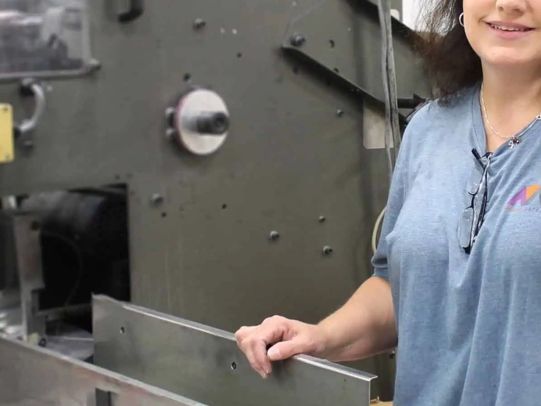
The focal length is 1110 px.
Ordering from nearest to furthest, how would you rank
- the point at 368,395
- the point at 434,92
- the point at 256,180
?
the point at 368,395 → the point at 434,92 → the point at 256,180

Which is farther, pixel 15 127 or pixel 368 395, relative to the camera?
pixel 15 127

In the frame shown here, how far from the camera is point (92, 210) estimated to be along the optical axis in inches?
68.1

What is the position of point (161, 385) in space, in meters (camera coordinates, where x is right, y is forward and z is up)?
(-0.14, 1.43, -0.23)

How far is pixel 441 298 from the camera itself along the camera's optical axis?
1295 mm

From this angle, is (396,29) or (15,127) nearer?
(15,127)

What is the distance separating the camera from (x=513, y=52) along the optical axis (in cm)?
122

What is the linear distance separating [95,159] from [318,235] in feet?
1.43

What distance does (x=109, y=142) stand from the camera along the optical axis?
1550 millimetres

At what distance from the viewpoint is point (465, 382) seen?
1.27 metres

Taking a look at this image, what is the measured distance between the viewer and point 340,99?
1.82m

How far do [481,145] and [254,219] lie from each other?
1.69 feet

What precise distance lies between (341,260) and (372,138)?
21 centimetres

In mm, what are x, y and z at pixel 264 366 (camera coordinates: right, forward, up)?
(-7, 1295, -189)

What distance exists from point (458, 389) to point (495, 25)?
1.39ft

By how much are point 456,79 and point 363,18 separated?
0.47 m

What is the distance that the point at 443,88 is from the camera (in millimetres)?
1407

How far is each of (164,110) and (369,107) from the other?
403 mm

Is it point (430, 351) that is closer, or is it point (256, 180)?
point (430, 351)

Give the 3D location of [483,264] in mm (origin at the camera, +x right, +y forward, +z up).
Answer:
(238, 1232, -69)

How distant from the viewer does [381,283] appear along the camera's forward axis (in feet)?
4.80

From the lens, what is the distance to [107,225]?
171cm

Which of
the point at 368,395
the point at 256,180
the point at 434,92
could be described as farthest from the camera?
the point at 256,180
